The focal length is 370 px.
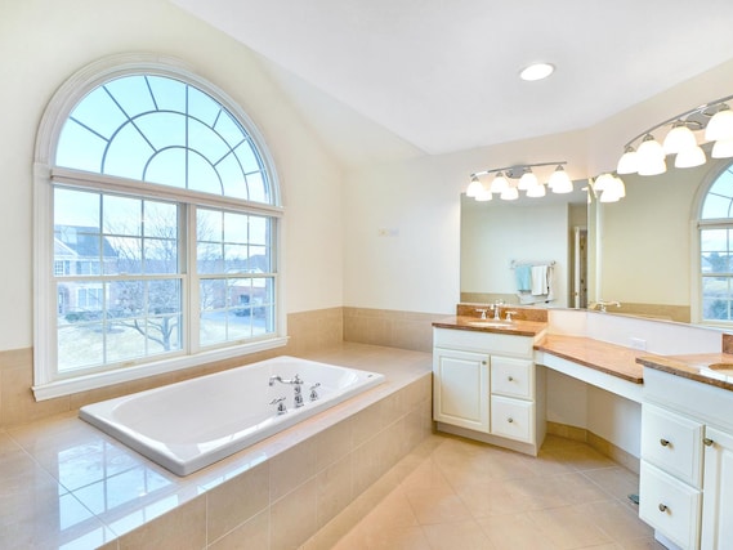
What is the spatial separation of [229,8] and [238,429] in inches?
96.6

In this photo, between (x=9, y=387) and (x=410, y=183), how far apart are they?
3178mm

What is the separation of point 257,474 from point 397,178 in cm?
290

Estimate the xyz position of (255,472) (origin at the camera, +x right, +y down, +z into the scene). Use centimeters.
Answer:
(-45, 81, 153)

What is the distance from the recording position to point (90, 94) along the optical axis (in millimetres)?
2242

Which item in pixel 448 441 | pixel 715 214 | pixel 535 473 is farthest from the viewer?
pixel 448 441

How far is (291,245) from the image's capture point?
11.4 feet

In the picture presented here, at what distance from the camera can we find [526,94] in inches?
91.1

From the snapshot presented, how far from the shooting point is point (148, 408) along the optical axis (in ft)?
7.26

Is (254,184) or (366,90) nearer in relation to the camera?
(366,90)

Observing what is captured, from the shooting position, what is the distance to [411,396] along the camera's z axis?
265cm

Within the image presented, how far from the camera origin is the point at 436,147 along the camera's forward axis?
3308mm

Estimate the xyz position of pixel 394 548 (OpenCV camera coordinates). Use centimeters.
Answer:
(14, 131, 176)

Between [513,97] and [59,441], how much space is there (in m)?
3.15

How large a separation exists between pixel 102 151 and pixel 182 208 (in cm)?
56

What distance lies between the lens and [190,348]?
2.72 m

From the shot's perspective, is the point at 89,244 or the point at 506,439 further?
the point at 506,439

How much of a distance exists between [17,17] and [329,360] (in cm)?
287

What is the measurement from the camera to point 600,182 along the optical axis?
8.39 ft

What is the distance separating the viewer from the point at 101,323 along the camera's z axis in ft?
7.60

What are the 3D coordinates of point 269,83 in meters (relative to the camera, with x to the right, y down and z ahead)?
(-0.83, -1.66, 3.22)

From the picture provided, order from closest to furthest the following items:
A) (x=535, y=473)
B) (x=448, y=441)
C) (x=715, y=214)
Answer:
(x=715, y=214), (x=535, y=473), (x=448, y=441)
